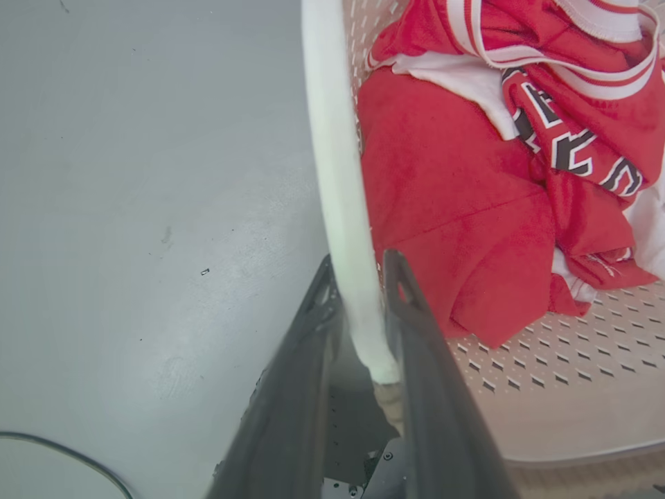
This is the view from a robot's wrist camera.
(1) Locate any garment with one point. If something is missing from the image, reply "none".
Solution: (472, 208)
